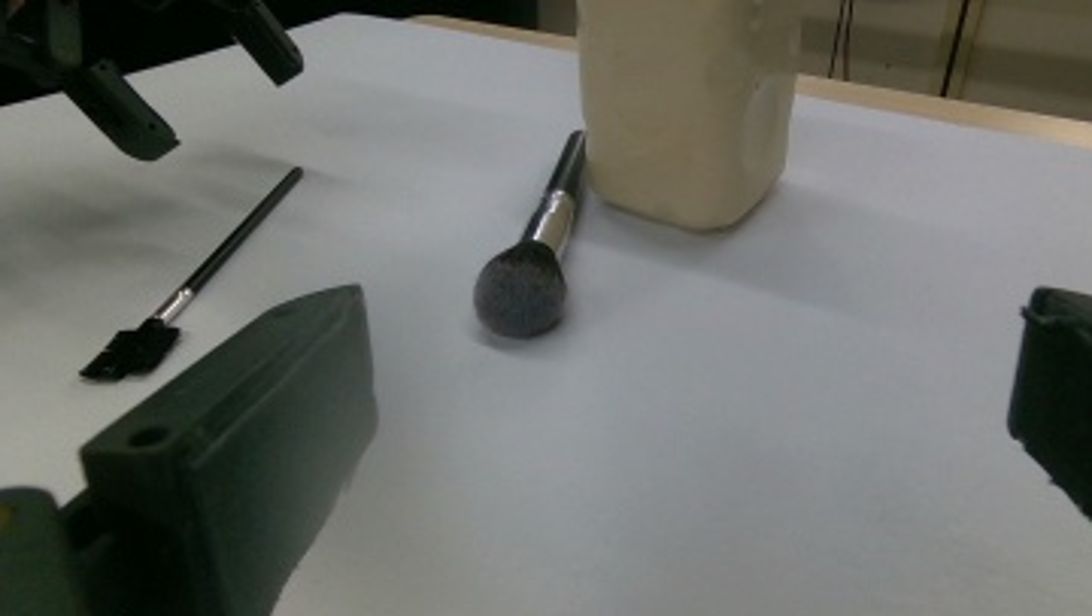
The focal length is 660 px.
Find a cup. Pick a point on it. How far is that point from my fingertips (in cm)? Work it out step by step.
Where the fingertips would meet: pixel (681, 301), depth: about 11.2 cm
Cup: pixel (687, 83), depth: about 26.0 cm
Forward = object depth - fingertip depth = 26.0 - 11.2 = 14.8 cm
Right of the fingertips: about 1.4 cm
Down from the fingertips: about -7.7 cm
Distance = sqrt(forward^2 + right^2 + down^2) = sqrt(14.8^2 + 1.4^2 + (-7.7)^2) = 16.7 cm
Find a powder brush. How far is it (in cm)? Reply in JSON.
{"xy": [535, 256], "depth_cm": 24.8}
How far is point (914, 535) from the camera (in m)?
0.177
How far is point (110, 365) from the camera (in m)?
0.237
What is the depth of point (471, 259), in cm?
29.3
